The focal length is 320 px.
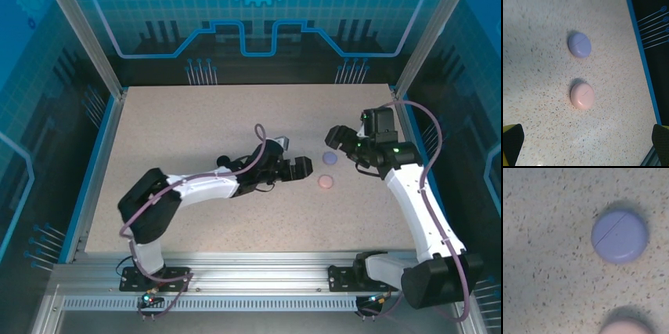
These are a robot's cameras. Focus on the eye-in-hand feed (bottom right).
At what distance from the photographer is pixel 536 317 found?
32.5 centimetres

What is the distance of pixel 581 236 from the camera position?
0.327 meters

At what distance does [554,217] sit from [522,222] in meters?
0.037

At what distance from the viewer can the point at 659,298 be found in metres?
0.300

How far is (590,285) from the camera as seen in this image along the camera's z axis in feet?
1.039

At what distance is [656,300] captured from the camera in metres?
0.300

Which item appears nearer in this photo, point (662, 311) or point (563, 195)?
point (662, 311)

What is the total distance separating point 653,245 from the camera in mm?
308

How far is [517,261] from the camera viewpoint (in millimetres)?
341

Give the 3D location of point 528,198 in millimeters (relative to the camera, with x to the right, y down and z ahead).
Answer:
(-63, -57, 350)

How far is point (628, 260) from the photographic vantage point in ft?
0.977

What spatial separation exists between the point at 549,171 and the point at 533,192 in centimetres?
2.7

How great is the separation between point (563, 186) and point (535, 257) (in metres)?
0.079

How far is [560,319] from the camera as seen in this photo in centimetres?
31.9

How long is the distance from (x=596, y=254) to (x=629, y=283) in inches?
1.60

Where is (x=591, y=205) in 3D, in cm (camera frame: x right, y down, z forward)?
(0.4, -4.5, 33.0)

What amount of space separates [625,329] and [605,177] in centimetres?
14.7

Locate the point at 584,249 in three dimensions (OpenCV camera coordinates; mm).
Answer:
(-3, -1, 324)

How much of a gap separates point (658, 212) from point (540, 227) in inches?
4.53

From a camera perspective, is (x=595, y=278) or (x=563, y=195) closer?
(x=595, y=278)
